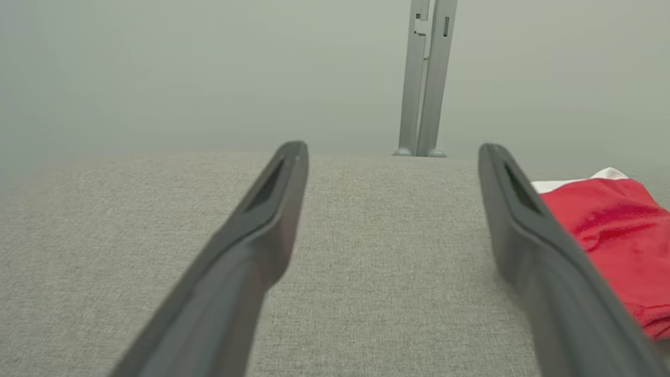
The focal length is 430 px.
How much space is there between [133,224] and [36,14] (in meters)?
0.58

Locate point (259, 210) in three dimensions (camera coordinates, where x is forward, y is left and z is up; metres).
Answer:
(0.086, 0.014, -0.004)

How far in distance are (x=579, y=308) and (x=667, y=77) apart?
37.28 inches

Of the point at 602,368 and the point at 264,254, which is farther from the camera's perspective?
the point at 264,254

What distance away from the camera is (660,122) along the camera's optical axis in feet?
2.63

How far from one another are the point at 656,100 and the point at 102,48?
1056mm

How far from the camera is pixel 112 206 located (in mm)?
424

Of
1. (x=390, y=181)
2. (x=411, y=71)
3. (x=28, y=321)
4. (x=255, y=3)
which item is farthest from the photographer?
(x=411, y=71)

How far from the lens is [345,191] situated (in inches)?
17.37

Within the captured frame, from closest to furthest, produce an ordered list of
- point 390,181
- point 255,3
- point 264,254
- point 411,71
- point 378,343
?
point 264,254, point 378,343, point 390,181, point 255,3, point 411,71

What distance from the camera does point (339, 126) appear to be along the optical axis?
83.0 cm

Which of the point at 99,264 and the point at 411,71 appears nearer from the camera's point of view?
the point at 99,264

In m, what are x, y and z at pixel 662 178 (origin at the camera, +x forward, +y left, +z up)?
(0.483, -0.400, 0.010)

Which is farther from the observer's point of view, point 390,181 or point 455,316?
point 390,181

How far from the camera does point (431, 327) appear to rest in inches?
11.49

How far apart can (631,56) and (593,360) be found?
0.90 metres

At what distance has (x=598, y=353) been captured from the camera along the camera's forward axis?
6.3 cm

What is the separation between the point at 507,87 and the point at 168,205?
635 mm

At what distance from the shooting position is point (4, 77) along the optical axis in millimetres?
798

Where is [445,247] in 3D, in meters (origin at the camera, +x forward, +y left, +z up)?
(0.359, -0.092, -0.048)

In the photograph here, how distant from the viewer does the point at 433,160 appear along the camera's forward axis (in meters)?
0.52

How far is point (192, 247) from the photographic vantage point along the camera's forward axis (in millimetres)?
363

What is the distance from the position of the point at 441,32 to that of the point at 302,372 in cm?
63.8
